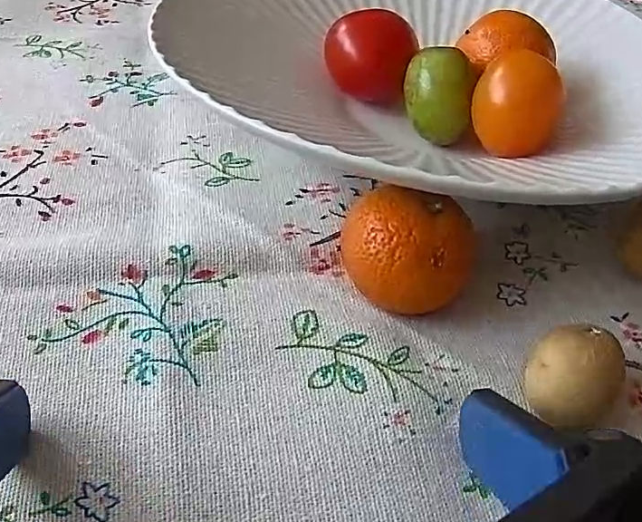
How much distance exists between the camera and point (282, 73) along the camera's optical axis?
0.242 m

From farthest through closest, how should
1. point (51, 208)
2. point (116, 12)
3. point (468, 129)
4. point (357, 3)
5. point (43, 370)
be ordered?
point (116, 12)
point (357, 3)
point (468, 129)
point (51, 208)
point (43, 370)

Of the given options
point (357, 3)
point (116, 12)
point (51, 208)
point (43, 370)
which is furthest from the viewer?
point (116, 12)

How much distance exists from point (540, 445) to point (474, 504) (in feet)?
0.135

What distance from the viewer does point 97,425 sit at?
0.480ft

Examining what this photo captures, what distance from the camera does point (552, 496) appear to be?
0.082 m

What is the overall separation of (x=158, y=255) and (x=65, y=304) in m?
0.030

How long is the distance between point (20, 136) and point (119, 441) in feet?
0.458

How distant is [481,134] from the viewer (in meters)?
0.218

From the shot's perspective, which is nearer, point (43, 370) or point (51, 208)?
point (43, 370)

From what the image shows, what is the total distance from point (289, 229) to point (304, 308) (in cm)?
3.1

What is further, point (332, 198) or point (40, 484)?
point (332, 198)

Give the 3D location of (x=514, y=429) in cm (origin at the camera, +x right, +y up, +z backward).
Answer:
(3.5, -3.0, -11.6)

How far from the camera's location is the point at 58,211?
0.654 feet

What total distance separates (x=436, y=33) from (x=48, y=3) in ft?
0.662

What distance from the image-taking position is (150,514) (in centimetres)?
13.2

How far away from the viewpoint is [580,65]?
26.3 cm

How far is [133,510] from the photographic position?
0.432ft

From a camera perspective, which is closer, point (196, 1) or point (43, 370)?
point (43, 370)

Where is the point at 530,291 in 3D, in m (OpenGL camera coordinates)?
(0.062, -0.009, -0.192)

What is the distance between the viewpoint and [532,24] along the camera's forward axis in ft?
0.771

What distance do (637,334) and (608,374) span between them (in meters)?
0.043

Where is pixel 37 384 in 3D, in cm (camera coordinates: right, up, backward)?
(-6.8, -3.1, -15.3)
